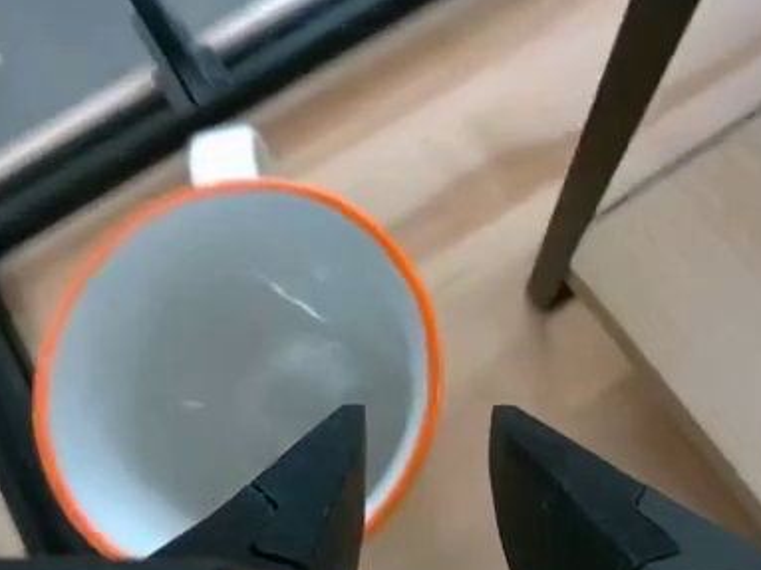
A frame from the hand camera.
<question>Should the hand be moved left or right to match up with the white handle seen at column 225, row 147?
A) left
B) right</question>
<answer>A) left</answer>
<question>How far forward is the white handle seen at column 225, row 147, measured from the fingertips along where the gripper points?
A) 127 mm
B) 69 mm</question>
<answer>B) 69 mm</answer>
